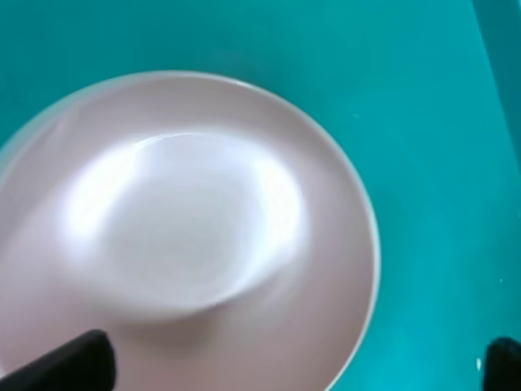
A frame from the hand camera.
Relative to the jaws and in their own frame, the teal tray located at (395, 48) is 4.0cm to the right, 5.2cm up and 11.9cm forward.
